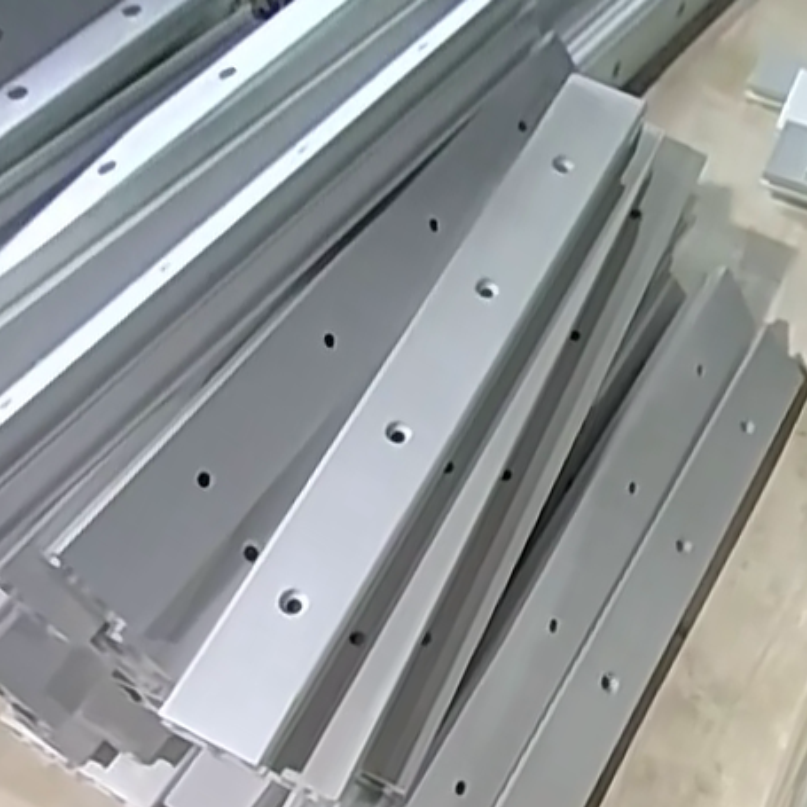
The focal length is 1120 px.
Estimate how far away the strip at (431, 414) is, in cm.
33.0
